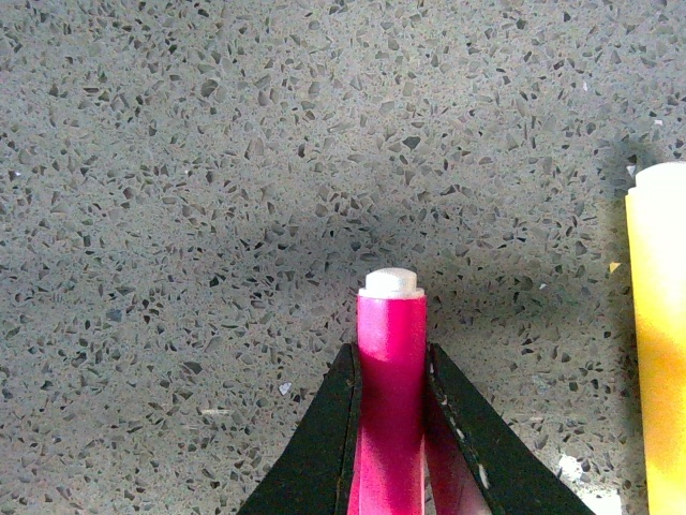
What's the depth to the spot at pixel <609, 184>?
roughly 9.9 centimetres
What's the range from the camera to the spot at pixel <409, 24>?
roughly 10.1 centimetres
How far is the spot at pixel <43, 150> located from the spot at pixel <556, 374>?
roughly 13.8 centimetres
Depth to the spot at pixel <556, 374>, please.
roughly 10.1 centimetres
Give me the range from the camera to the spot at pixel <43, 150>.
roughly 10.6 centimetres
please estimate depth for the spot at pixel <27, 352>
roughly 10.7 centimetres
